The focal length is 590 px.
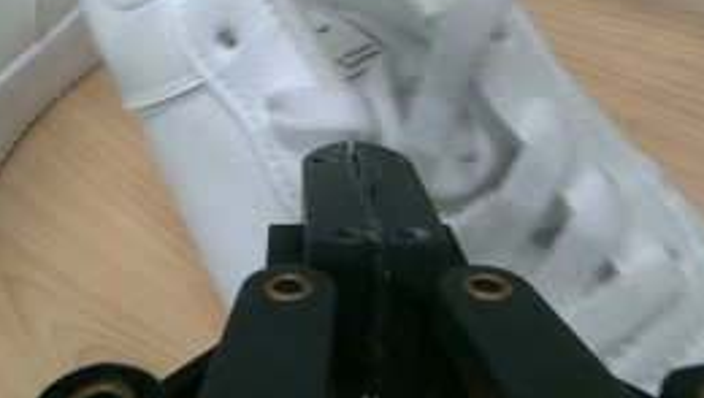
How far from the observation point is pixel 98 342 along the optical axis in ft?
0.636

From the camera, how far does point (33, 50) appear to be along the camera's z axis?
213mm

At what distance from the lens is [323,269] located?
3.17 inches

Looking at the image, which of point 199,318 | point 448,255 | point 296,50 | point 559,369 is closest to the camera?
point 559,369

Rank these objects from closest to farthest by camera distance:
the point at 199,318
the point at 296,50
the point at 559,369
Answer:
the point at 559,369 < the point at 296,50 < the point at 199,318

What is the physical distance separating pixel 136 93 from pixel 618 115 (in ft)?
0.472

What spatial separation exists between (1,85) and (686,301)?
0.742ft

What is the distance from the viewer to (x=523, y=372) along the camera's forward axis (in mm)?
60

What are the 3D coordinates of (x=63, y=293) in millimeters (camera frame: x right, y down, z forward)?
(-103, 34, 204)

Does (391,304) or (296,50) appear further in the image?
(296,50)

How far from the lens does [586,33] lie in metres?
0.202

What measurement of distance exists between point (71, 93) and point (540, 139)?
199 millimetres

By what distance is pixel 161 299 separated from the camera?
195 millimetres

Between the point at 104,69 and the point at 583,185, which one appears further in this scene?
the point at 104,69

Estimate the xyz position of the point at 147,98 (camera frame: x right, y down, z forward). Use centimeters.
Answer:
(-5.1, -2.5, 14.1)

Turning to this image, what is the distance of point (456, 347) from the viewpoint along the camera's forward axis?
6.8 centimetres

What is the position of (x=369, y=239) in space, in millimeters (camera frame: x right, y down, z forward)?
(2, 5, 81)

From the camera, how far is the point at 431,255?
8.0 centimetres

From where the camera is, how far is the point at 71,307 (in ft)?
0.660

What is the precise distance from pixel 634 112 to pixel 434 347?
0.141 meters

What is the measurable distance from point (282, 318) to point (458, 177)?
8.6 centimetres

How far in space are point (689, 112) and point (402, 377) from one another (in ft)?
0.488

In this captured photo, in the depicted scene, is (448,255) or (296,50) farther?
(296,50)
